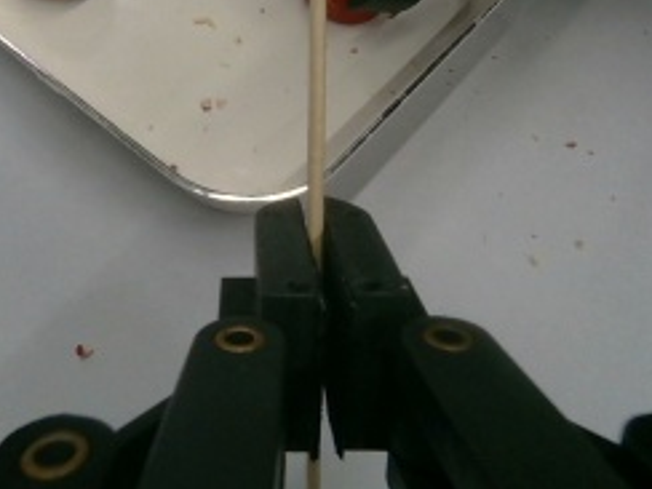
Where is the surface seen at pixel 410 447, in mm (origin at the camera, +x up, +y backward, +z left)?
(-24, -73, -10)

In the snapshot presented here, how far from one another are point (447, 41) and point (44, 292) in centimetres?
15.1

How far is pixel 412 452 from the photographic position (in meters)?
0.07

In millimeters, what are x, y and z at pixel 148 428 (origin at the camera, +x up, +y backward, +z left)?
(-21, -64, 20)

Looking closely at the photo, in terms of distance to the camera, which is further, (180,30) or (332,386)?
(180,30)

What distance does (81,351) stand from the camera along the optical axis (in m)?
0.13

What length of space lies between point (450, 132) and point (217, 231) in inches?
3.14

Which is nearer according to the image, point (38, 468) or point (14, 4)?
point (38, 468)

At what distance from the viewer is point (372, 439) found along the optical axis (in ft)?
0.26

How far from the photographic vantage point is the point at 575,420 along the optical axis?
0.15m

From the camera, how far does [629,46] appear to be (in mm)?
216

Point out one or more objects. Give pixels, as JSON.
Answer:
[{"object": "thin wooden skewer", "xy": [316, 54]}]

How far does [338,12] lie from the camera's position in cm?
19.0

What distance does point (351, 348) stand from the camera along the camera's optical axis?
3.02 inches

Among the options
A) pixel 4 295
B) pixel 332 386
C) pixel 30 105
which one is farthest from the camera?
pixel 30 105

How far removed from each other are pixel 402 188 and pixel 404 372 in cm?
10.5

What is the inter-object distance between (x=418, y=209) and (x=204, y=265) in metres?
0.06

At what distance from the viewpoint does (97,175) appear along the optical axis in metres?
0.15
